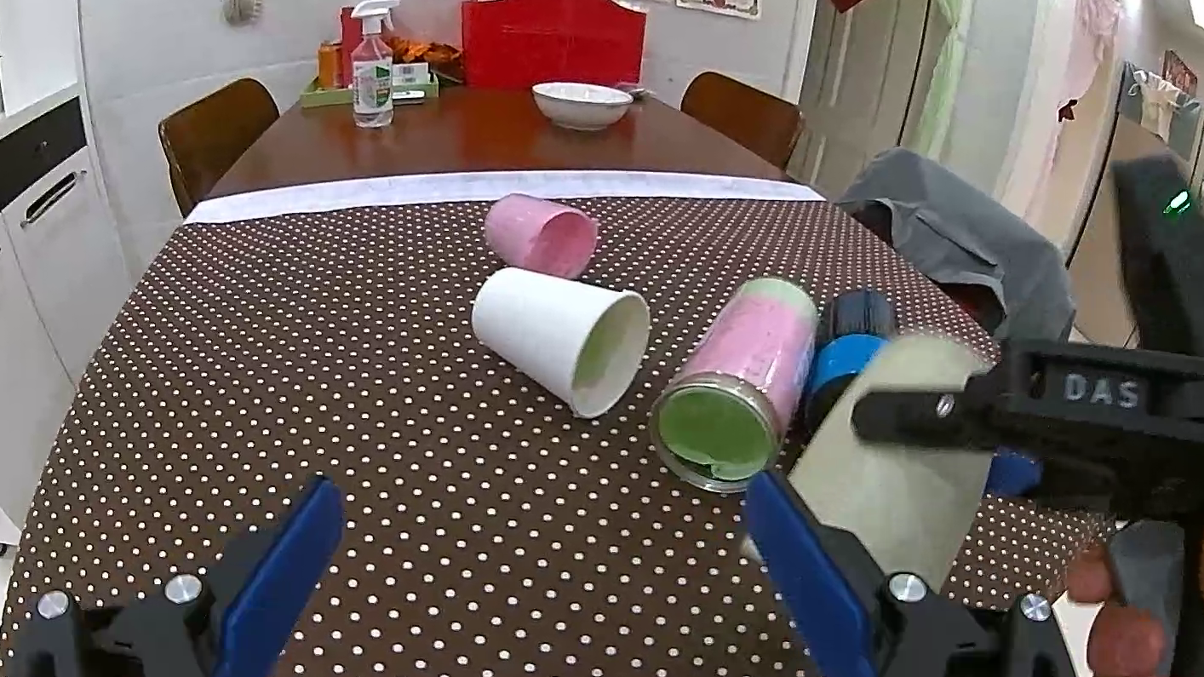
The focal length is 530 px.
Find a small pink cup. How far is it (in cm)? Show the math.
Position in the image: (548, 238)
Endpoints: (485, 221), (594, 250)
Size in pixels = √((594 − 485)² + (250 − 221)²) = 113 px
True size ≈ 8.9 cm
Depth = focal length × true size / size in pixels = 530 × 8.9 / 113 = 41.7 cm
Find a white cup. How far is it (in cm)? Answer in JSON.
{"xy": [577, 337], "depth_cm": 26.2}
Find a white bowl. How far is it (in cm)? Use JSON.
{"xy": [587, 106], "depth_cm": 76.8}
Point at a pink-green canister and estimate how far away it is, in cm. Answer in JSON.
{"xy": [724, 415], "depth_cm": 24.2}
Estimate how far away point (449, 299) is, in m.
0.39
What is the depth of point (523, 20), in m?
1.00
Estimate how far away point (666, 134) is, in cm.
84.6
